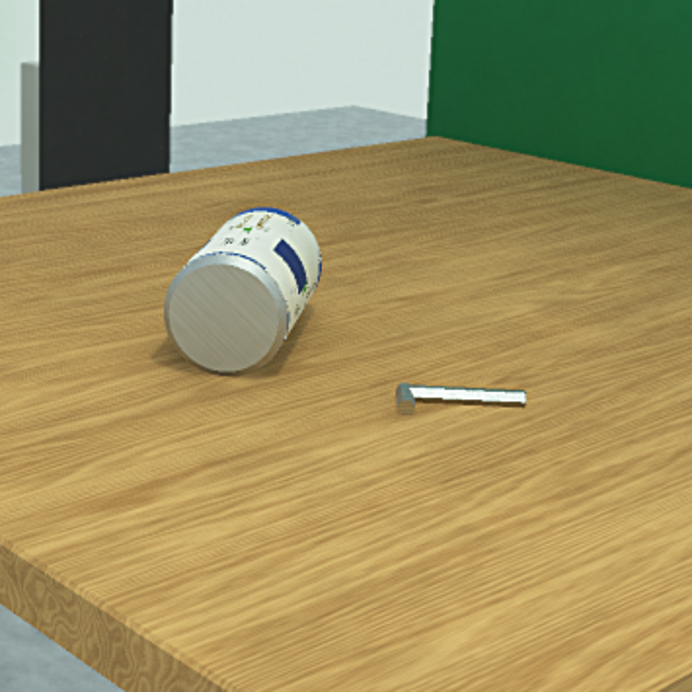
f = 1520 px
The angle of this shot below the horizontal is 18°.
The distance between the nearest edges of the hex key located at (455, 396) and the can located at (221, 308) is 63 millimetres.
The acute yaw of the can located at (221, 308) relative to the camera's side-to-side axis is 82°.
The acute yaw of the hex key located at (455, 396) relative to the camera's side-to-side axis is 0°.
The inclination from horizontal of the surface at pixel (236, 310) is 90°.
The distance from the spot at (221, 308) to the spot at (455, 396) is 127 millimetres.
